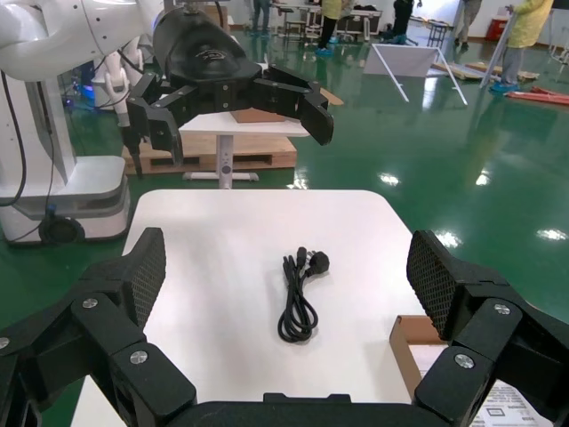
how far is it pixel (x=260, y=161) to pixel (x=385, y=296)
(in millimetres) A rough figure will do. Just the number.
2057
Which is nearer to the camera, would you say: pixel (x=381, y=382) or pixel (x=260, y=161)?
pixel (x=381, y=382)
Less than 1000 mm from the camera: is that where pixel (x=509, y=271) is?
No
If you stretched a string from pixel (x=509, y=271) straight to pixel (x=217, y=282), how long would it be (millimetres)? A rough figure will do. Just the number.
1785
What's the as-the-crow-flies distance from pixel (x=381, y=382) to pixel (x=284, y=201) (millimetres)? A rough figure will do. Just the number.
464
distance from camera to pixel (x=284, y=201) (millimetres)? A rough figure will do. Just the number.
888
